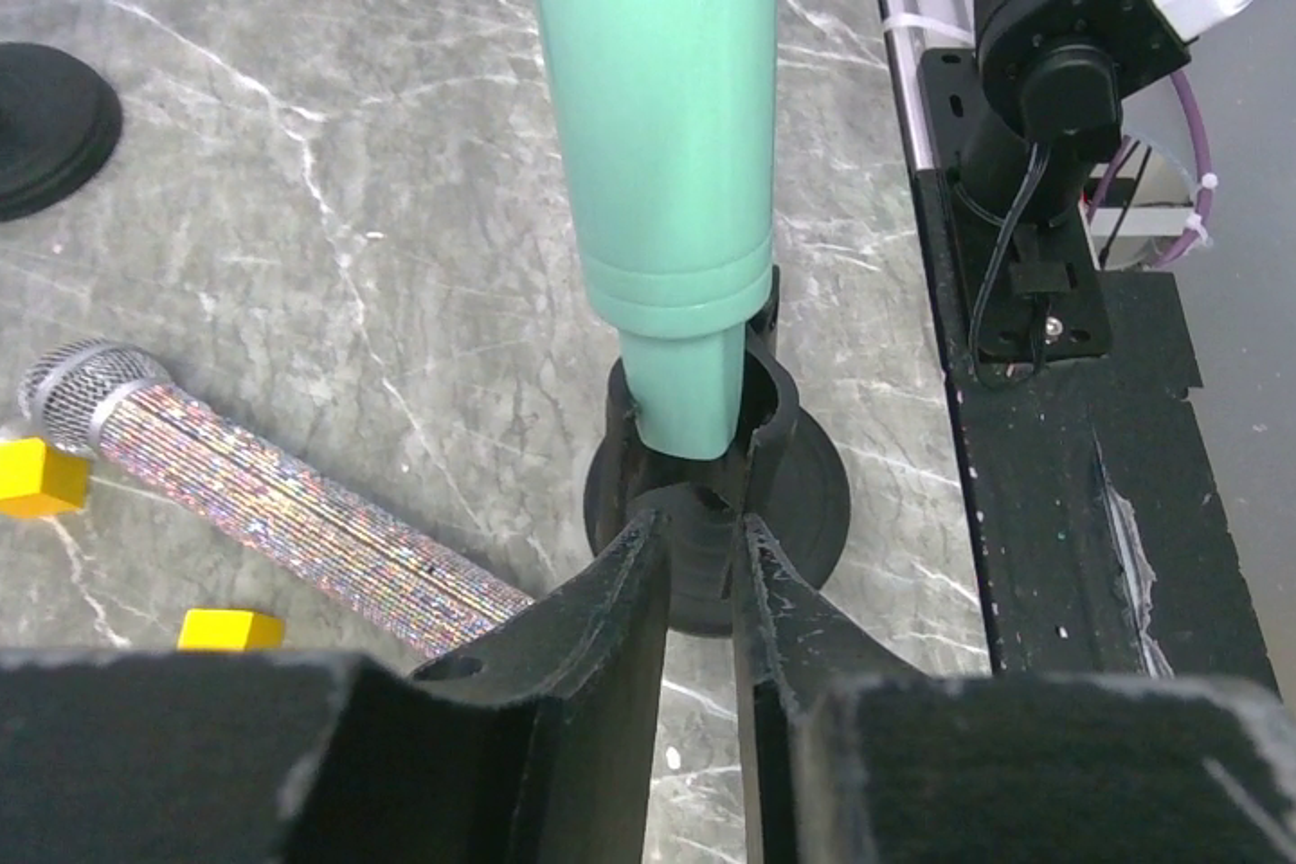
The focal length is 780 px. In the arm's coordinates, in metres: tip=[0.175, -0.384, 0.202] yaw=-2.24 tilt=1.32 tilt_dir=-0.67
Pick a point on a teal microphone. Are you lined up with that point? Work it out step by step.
Teal microphone: at (663, 63)
Spot straight below the gripper: (708, 669)
Error right in the image ≈ -0.005 m
Error up in the image ≈ 0.038 m
Image right, in the arm's axes = (cos(yaw), sin(yaw)) = (cos(-2.24), sin(-2.24)) = (-0.620, -0.784)
Image up, in the arm's axes = (-sin(yaw), cos(yaw)) = (0.784, -0.620)
Move = error right × image right + error up × image up = -0.005 × (-0.620, -0.784) + 0.038 × (0.784, -0.620) = (0.033, -0.020) m
Goal = tip + move = (0.175, -0.384) + (0.033, -0.020) = (0.208, -0.404) m
Length of the move = √(0.033² + (-0.020)²) = 0.039 m
Lined up (within 0.02 m)? 0.039 ≥ 0.02, so no
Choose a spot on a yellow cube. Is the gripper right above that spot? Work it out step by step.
Yellow cube: at (31, 477)
Spot straight below the gripper: (708, 669)
Error right in the image ≈ -0.276 m
Error up in the image ≈ 0.065 m
Image right, in the arm's axes = (cos(yaw), sin(yaw)) = (cos(-2.24), sin(-2.24)) = (-0.620, -0.784)
Image up, in the arm's axes = (-sin(yaw), cos(yaw)) = (0.784, -0.620)
Move = error right × image right + error up × image up = -0.276 × (-0.620, -0.784) + 0.065 × (0.784, -0.620) = (0.222, 0.176) m
Goal = tip + move = (0.175, -0.384) + (0.222, 0.176) = (0.397, -0.208) m
Length of the move = √(0.222² + 0.176²) = 0.283 m
Lined up (within 0.02 m)? 0.283 ≥ 0.02, so no
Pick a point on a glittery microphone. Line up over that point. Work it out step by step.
Glittery microphone: at (107, 404)
Spot straight below the gripper: (708, 669)
Error right in the image ≈ -0.240 m
Error up in the image ≈ 0.089 m
Image right, in the arm's axes = (cos(yaw), sin(yaw)) = (cos(-2.24), sin(-2.24)) = (-0.620, -0.784)
Image up, in the arm's axes = (-sin(yaw), cos(yaw)) = (0.784, -0.620)
Move = error right × image right + error up × image up = -0.240 × (-0.620, -0.784) + 0.089 × (0.784, -0.620) = (0.219, 0.133) m
Goal = tip + move = (0.175, -0.384) + (0.219, 0.133) = (0.394, -0.251) m
Length of the move = √(0.219² + 0.133²) = 0.256 m
Lined up to begin with (within 0.02 m)? 0.256 ≥ 0.02, so no
